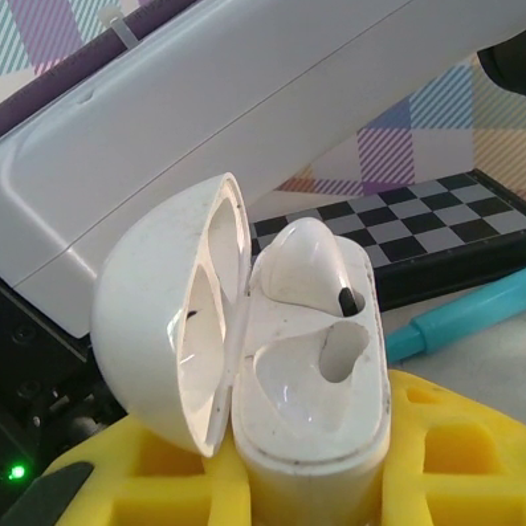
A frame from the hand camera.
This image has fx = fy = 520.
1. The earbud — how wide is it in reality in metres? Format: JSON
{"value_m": 0.013}
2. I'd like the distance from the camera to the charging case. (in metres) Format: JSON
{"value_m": 0.065}
